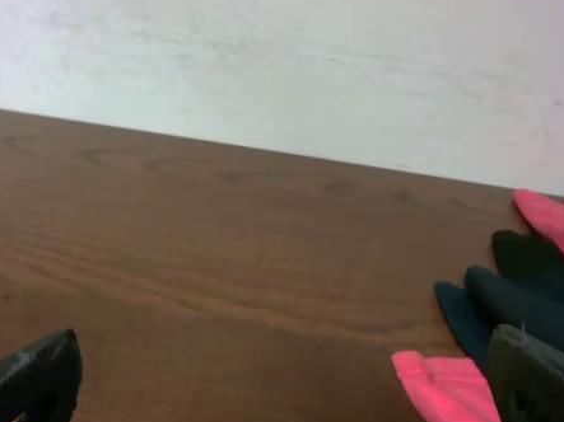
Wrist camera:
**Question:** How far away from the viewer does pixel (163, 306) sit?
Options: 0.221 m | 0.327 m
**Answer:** 0.327 m

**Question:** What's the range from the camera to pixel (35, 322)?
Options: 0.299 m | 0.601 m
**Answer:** 0.299 m

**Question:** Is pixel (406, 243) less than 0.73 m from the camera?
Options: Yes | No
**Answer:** Yes

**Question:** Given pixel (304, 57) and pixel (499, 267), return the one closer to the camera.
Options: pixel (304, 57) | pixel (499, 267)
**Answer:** pixel (499, 267)

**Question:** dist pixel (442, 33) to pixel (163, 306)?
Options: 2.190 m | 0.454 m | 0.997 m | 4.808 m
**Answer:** 0.454 m

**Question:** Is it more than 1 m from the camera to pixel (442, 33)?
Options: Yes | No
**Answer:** No

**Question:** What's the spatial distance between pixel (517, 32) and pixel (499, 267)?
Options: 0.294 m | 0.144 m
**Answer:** 0.294 m

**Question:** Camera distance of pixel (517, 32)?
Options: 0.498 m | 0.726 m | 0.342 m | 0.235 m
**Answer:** 0.498 m

